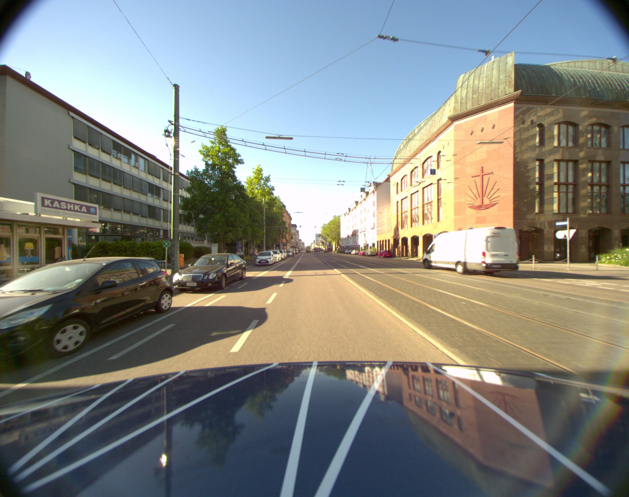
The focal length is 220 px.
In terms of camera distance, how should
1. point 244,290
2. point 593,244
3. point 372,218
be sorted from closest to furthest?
1. point 244,290
2. point 593,244
3. point 372,218

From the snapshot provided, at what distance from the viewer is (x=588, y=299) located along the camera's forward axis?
23.9 feet

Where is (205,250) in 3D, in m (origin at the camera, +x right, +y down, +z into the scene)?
(-14.75, -0.03, 29.64)

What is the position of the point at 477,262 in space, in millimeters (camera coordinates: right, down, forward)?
(8806, 608, 12007)

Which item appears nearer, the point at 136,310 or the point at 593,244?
the point at 136,310

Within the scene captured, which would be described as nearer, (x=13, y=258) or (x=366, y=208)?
(x=13, y=258)

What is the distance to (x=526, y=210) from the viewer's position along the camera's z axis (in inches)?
853

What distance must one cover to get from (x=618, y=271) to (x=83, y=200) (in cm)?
4657

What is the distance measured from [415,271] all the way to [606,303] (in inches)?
316

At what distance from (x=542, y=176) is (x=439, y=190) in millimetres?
9098

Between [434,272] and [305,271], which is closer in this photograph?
[434,272]

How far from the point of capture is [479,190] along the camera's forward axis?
23138mm

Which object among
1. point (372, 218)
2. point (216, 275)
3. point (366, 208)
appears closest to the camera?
point (216, 275)

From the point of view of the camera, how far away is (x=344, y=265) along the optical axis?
20230 millimetres

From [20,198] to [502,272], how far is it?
3427cm

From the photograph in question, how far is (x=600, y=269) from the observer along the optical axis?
17.0 metres

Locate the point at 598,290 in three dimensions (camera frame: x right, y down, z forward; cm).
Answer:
(1114, 157, 869)

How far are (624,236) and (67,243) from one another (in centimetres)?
5300

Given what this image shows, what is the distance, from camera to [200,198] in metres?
21.5

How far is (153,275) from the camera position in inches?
221

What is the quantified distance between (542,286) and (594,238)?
28.4 m

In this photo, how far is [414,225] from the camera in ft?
115

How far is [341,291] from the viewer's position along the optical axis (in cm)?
844
